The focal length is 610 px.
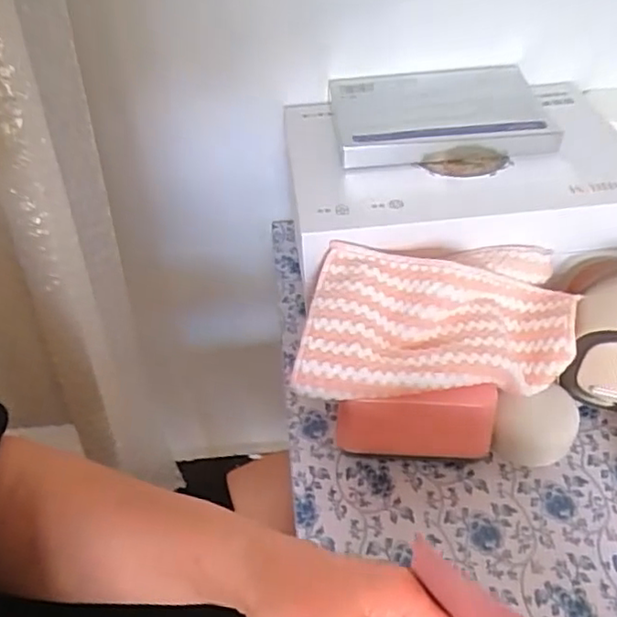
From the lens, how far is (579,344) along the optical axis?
45.0 cm

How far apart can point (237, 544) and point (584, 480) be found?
29.3cm

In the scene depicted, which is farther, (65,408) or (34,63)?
(65,408)

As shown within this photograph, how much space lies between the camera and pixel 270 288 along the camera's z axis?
0.78 metres

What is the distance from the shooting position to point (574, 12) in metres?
0.53

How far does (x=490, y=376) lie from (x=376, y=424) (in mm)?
86

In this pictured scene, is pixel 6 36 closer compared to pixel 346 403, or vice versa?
pixel 6 36

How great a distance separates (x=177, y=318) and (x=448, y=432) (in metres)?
0.49

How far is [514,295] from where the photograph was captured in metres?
0.48

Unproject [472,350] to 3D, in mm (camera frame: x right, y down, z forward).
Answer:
(116, 29, 433)

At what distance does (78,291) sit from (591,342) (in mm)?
371

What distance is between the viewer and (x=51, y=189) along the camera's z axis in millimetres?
403

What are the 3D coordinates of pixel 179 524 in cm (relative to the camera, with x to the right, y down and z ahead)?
(-6.2, 10.3, 29.3)

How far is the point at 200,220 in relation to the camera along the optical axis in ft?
2.34

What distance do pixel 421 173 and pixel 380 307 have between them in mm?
136

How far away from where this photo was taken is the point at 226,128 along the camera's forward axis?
60.6cm

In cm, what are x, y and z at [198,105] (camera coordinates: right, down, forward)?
(-10.7, -19.7, 59.4)

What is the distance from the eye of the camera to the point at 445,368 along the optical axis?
0.42 metres

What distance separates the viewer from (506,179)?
0.50 m

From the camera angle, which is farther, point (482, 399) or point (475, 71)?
point (475, 71)

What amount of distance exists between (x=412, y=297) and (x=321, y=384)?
0.10 meters

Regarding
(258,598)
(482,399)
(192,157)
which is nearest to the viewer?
(258,598)

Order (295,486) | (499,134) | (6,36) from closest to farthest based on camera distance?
(6,36) → (295,486) → (499,134)
